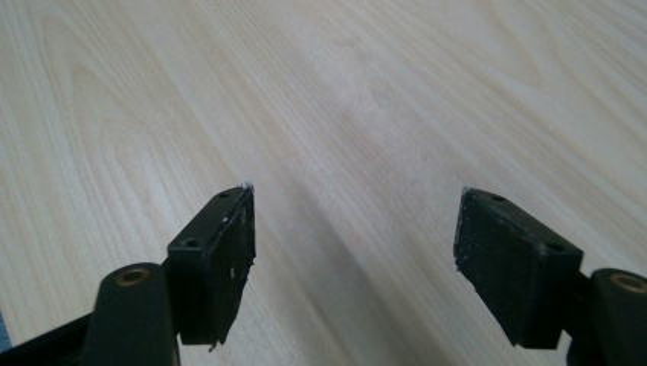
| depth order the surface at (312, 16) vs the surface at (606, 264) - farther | The surface at (312, 16) |
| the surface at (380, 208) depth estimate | 136 mm |
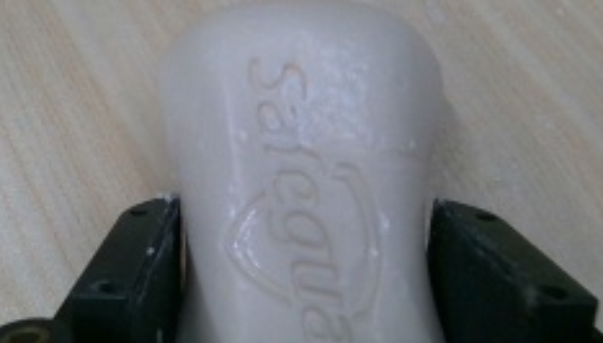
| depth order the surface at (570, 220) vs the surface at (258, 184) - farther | The surface at (570, 220) |
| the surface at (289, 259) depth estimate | 76 mm |
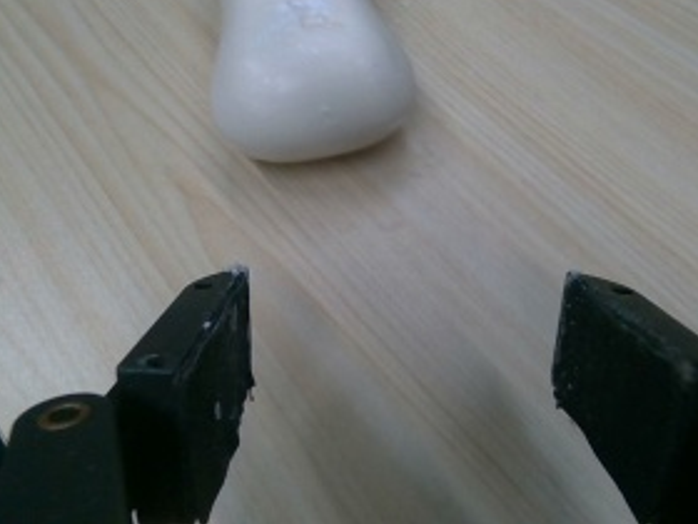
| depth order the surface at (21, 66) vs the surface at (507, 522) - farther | The surface at (21, 66) |
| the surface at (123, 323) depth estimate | 133 mm |
